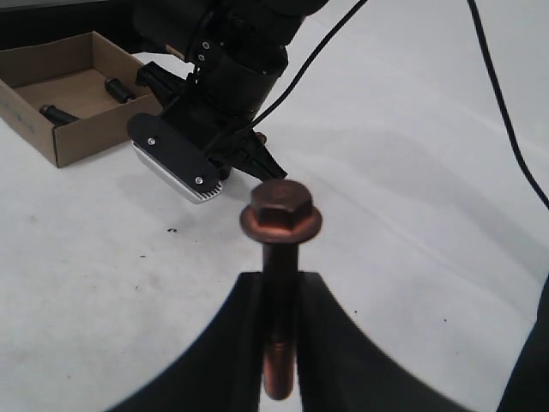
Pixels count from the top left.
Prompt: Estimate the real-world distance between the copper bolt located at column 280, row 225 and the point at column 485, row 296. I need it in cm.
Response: 39

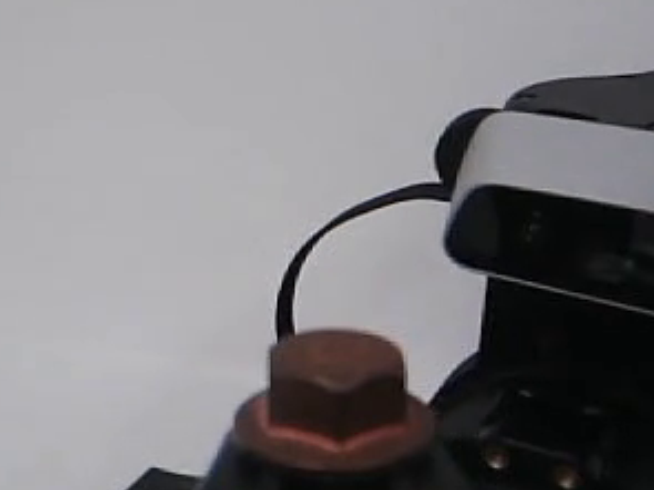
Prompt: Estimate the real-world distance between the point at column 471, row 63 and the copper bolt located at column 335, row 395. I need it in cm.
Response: 55

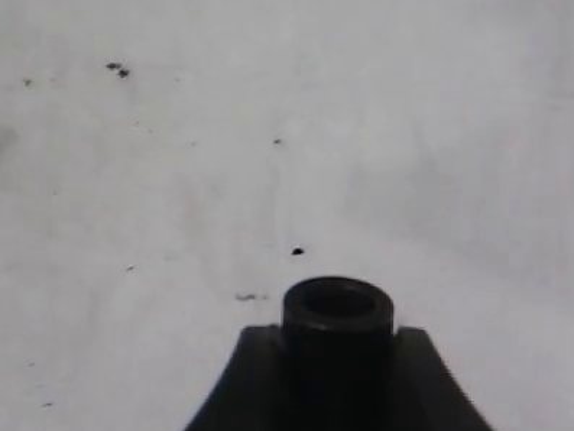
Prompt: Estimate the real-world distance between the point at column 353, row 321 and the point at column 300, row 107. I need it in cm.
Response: 19

